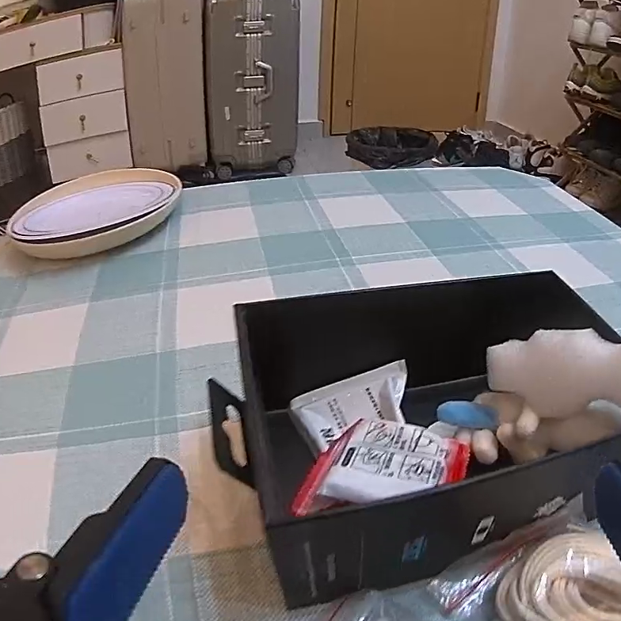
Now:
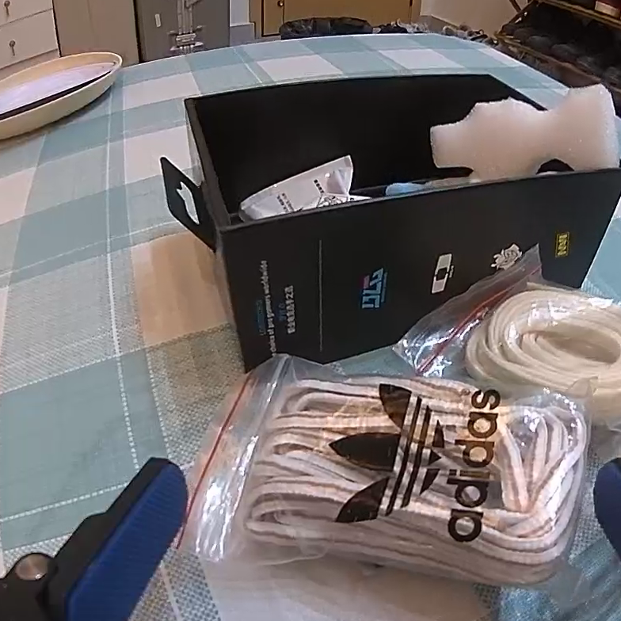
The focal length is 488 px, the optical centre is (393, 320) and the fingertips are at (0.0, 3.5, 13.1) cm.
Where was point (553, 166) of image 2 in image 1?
[607, 401]
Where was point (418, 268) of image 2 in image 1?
[459, 530]
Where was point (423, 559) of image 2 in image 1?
out of view
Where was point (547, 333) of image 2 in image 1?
[575, 583]
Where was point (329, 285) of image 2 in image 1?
[371, 550]
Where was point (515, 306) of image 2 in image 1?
[549, 552]
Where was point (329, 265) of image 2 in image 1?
[371, 539]
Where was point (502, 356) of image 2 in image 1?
[531, 609]
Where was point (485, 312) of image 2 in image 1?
[519, 554]
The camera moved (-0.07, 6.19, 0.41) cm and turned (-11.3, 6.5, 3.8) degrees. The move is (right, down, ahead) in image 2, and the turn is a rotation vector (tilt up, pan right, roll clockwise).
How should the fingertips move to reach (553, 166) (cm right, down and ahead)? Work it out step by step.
In image 1: (607, 401)
Lens distortion: too large to triangulate
Depth by eye ≈ 21.9 cm
Right of the camera ≈ 7.8 cm
Down from the camera ≈ -7.4 cm
Offset = (right, down, depth) − fingertips = (7.8, -7.4, 21.9) − (0.0, 3.5, 13.1) = (7.8, -10.9, 8.8) cm
Would closing now pinch that exact spot? no
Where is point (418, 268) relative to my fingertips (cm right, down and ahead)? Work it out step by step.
In image 1: (459, 530)
Lens distortion: too large to triangulate
Depth by eye ≈ 18.0 cm
Right of the camera = (x − centre x) × depth ÷ focal length = (418 − 393) × 18.0 ÷ 488 = 0.9 cm
Down from the camera = (y − centre y) × depth ÷ focal length = (268 − 320) × 18.0 ÷ 488 = -1.9 cm
Offset = (right, down, depth) − fingertips = (0.9, -1.9, 18.0) − (0.0, 3.5, 13.1) = (0.9, -5.4, 4.9) cm
Would closing now pinch that exact spot? no
